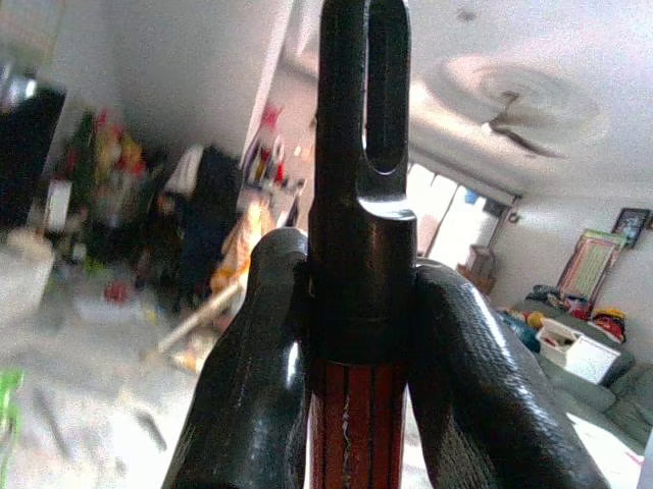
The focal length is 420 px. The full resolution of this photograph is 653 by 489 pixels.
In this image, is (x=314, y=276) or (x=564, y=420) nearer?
(x=564, y=420)

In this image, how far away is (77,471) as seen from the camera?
1.00 m

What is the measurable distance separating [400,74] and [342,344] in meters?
0.05

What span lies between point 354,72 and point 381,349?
0.05m

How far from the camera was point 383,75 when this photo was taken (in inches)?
2.93

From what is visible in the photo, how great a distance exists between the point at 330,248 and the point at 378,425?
1.55 inches

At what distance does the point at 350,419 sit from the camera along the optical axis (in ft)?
0.28

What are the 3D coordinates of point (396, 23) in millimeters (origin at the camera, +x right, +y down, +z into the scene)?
(11, -39, 72)

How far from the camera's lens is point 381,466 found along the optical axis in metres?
0.09

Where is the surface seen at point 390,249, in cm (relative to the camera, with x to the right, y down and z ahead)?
(1.0, 0.1, 7.4)

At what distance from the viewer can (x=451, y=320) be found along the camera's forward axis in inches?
2.82

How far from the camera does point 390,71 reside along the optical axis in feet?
0.24

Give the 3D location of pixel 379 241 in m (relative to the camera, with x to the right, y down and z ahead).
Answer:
(0.008, -0.001, 0.073)

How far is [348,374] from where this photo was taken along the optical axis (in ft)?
0.27

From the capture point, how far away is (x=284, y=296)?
0.247 feet

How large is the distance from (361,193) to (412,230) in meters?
0.01

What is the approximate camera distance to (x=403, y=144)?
0.08 metres

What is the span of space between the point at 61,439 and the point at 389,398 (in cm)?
128.8
